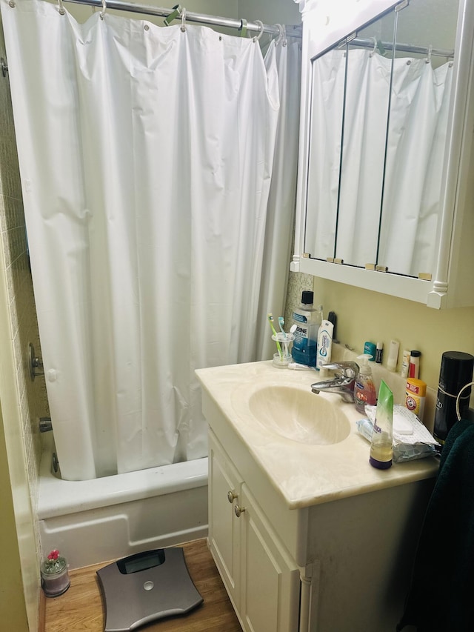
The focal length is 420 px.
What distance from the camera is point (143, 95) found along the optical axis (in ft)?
4.85

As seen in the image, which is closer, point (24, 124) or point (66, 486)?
point (24, 124)

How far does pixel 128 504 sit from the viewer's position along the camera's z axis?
1.65 m

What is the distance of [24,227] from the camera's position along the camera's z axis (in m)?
1.77

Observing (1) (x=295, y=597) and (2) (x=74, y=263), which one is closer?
(1) (x=295, y=597)

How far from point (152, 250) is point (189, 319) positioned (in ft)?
1.06

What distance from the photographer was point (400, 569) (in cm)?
100

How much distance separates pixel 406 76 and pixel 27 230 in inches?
49.8

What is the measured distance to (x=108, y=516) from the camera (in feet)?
5.38

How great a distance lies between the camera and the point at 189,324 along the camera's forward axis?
1739 mm

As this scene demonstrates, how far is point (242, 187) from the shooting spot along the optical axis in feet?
5.54

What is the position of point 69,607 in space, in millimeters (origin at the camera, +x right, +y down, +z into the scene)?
(-602, 1044, 1495)

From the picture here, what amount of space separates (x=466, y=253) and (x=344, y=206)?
479mm

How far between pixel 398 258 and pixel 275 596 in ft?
2.94

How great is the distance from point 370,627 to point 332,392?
0.58 meters

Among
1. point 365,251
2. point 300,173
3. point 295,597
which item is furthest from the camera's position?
point 300,173

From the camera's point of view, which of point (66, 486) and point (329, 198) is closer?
point (329, 198)

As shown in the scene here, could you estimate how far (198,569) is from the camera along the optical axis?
165cm

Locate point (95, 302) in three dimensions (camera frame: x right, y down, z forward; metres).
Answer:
(-0.55, -0.05, 1.61)

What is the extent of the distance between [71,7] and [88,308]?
4.32 feet

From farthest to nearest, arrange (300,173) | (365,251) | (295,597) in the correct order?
(300,173) > (365,251) > (295,597)

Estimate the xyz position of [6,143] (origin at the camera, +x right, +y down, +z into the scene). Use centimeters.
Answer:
(-83, -62, 150)

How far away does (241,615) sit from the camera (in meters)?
1.30
